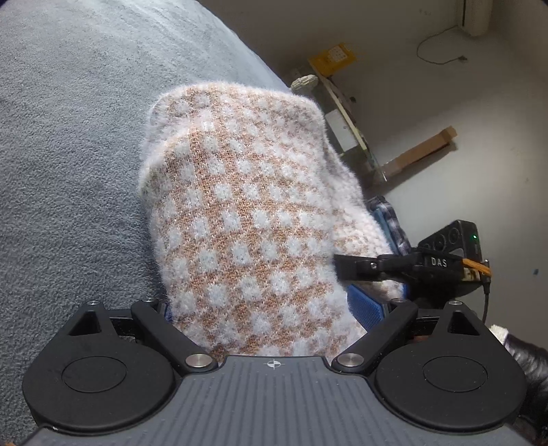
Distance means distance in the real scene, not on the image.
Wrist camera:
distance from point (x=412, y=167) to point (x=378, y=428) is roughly 1.83 m
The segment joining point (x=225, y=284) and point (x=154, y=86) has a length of 0.13 m.
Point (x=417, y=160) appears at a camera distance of 1.50 m.
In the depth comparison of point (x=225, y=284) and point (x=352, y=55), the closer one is point (x=225, y=284).
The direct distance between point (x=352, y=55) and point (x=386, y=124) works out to 0.54 m.
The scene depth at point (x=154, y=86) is 0.14 m.
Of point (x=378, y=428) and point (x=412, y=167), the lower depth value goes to point (x=378, y=428).
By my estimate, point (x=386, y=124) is 1.60 m from the camera.
